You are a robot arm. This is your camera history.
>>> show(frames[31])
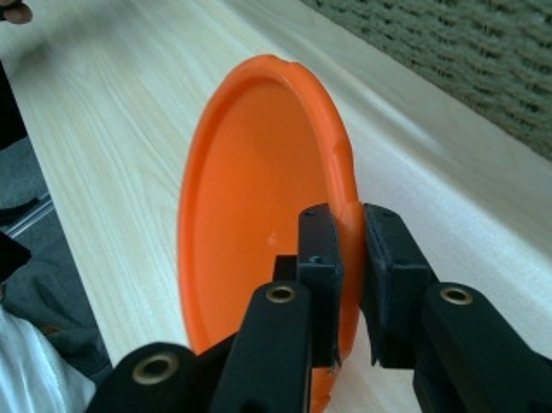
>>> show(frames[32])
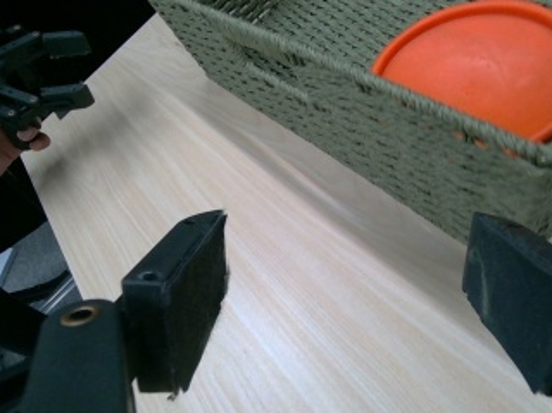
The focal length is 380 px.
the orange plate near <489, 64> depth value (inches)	10.2
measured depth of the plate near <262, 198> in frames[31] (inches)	7.3
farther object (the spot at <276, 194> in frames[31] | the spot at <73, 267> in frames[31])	spot at <73, 267> in frames[31]
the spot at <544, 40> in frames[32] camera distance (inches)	9.6
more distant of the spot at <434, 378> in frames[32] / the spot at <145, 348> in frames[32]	spot at <434, 378> in frames[32]
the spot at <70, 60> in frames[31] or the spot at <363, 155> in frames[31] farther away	spot at <70, 60> in frames[31]
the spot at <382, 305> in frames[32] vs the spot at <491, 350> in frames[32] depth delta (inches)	1.5
